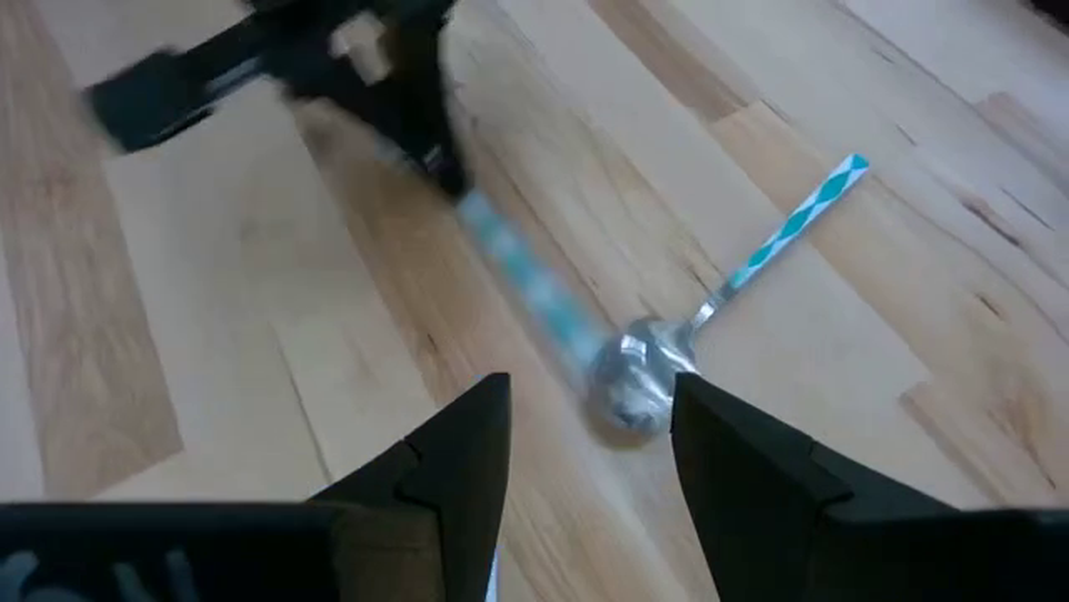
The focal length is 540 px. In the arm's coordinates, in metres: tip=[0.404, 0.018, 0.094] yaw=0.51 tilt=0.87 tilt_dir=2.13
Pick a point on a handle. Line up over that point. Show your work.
Handle: at (852, 168)
Going straight down, the gripper lands at: (586, 483)
Gap right in the image ≈ 0.124 m
Gap up in the image ≈ 0.135 m
Image right, in the arm's axes = (cos(yaw), sin(yaw)) = (cos(0.51), sin(0.51)) = (0.873, 0.488)
Image up, in the arm's axes = (-sin(yaw), cos(yaw)) = (-0.488, 0.873)
Move = gap right × image right + gap up × image up = 0.124 × (0.873, 0.488) + 0.135 × (-0.488, 0.873) = (0.042, 0.178) m
Goal = tip + move = (0.404, 0.018) + (0.042, 0.178) = (0.446, 0.196) m
Length of the move = √(0.042² + 0.178²) = 0.183 m
Lined up to begin with (within 0.02 m)? 0.183 ≥ 0.02, so no
